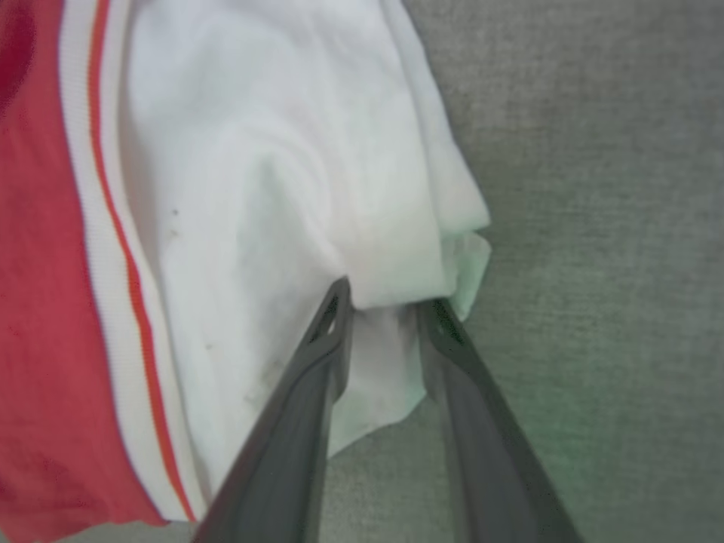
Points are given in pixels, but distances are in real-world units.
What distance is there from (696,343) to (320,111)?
101 millimetres

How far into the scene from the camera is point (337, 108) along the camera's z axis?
8.3cm

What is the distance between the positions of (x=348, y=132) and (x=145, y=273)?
6.9 centimetres

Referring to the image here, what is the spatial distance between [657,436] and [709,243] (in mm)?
48

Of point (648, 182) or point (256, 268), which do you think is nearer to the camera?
point (648, 182)

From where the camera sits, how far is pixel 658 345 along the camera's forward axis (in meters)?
0.08

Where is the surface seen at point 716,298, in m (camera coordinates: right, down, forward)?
(0.078, 0.006, 0.075)

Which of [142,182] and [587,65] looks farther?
[142,182]

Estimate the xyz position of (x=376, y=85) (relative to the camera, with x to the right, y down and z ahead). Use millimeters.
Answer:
(3, -41, 80)

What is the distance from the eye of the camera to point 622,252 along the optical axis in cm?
7.7

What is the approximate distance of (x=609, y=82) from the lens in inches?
2.82

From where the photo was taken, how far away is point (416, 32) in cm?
7.7

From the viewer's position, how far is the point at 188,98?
0.298ft

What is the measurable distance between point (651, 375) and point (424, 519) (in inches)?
2.80

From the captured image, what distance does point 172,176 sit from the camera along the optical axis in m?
0.10

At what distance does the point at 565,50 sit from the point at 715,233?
0.05m

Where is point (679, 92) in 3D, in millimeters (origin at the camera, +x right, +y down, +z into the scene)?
(65, -37, 69)

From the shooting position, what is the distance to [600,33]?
70 mm

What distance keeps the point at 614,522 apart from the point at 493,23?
12.6 centimetres

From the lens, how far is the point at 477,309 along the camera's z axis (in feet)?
0.28
